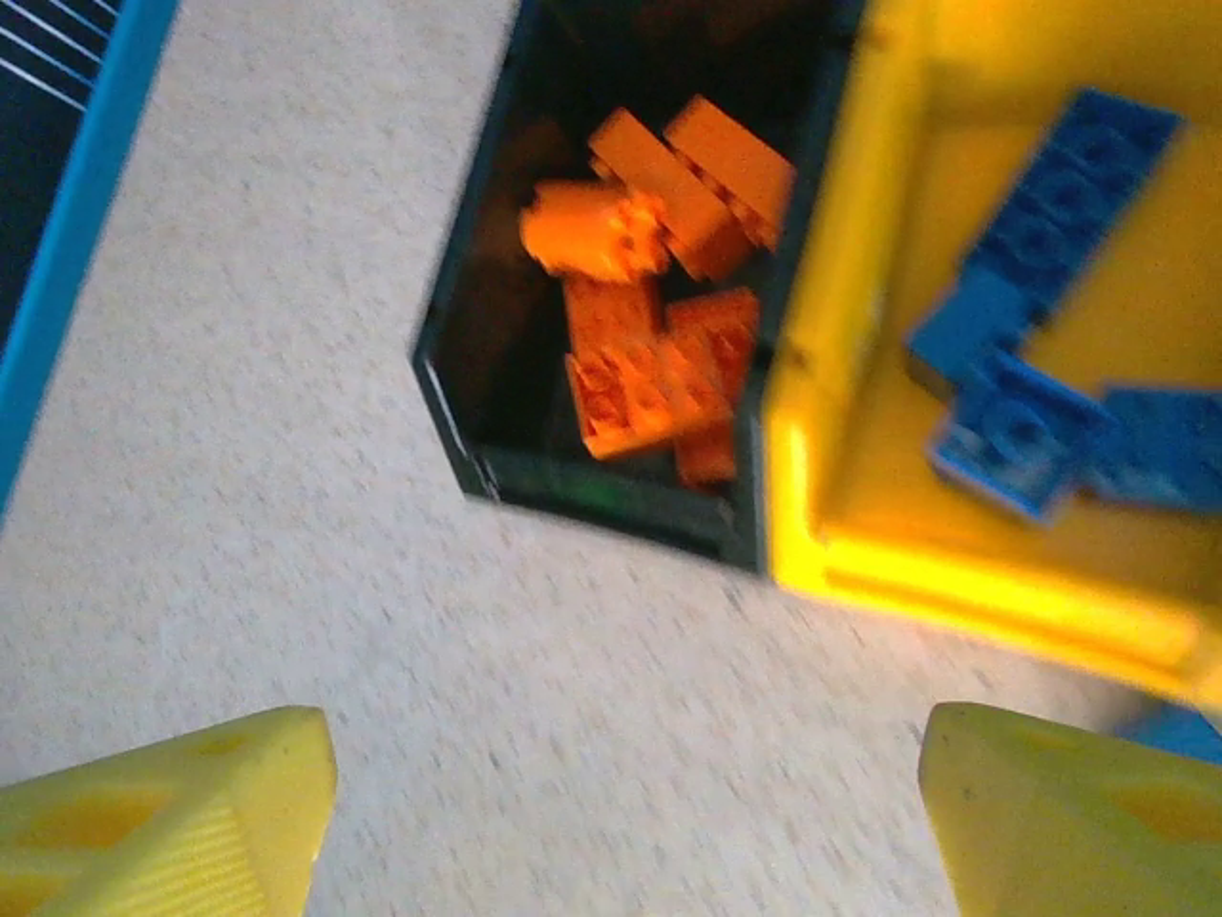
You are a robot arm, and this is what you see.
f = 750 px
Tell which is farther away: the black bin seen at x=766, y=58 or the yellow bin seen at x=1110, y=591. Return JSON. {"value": "black bin"}
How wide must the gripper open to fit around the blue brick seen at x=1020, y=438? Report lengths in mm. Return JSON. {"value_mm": 35}
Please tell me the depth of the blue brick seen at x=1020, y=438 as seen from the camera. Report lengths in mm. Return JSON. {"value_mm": 191}
